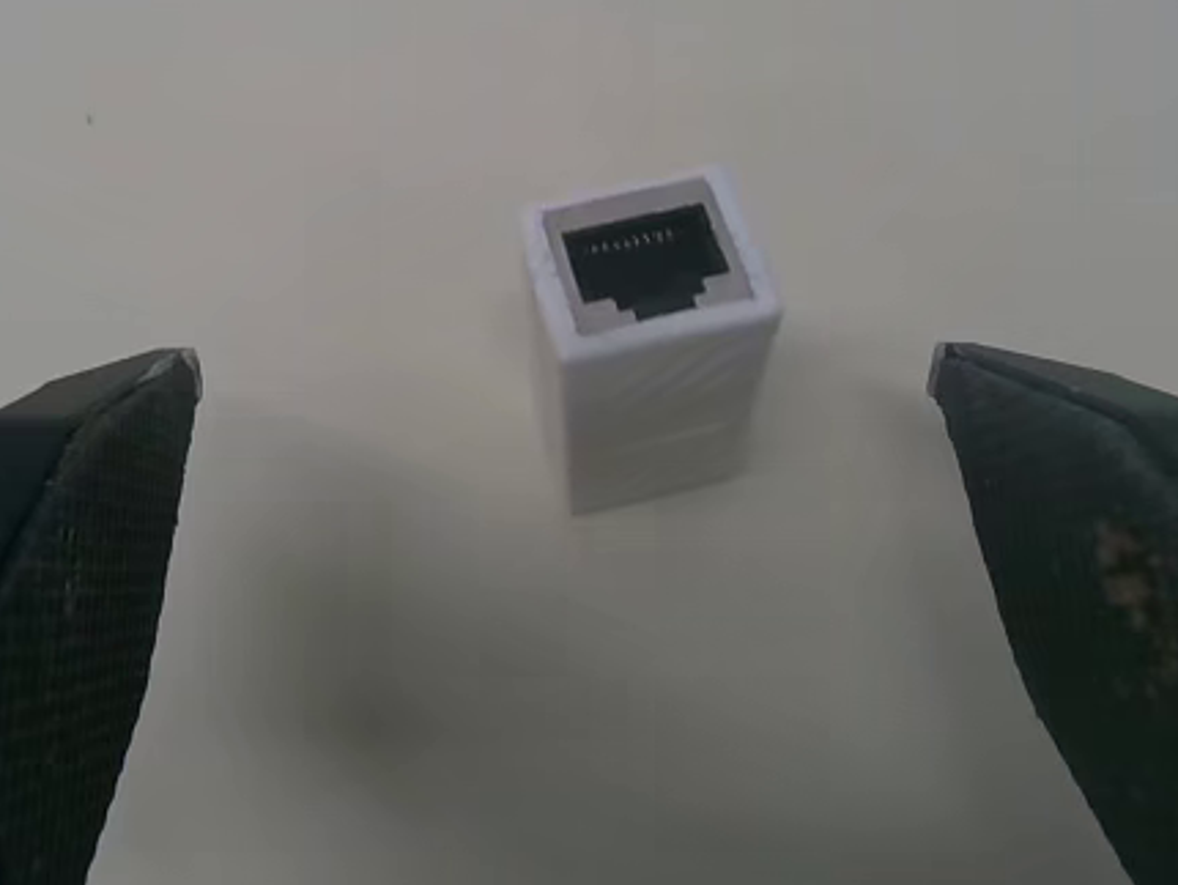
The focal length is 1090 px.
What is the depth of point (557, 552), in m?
0.12
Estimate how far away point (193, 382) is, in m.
0.10
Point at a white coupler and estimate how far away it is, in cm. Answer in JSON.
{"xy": [650, 327], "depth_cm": 9.8}
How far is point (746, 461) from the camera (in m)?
0.12
